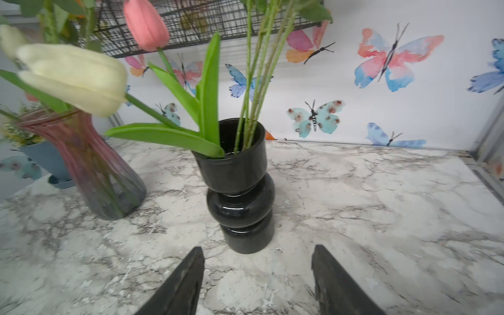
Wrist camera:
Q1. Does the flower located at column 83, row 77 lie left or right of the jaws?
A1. left

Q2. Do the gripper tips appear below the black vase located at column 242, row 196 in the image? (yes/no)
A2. yes

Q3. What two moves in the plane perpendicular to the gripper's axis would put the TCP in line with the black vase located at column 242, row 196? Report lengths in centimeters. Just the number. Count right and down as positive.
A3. -1.5, 5.6

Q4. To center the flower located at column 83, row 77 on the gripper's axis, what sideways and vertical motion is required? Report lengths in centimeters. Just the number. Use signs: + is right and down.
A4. -9.1, -8.1

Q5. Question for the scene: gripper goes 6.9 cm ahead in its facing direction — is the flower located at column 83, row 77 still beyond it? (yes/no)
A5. no

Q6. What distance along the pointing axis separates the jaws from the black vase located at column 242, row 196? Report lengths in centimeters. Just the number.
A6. 11.9

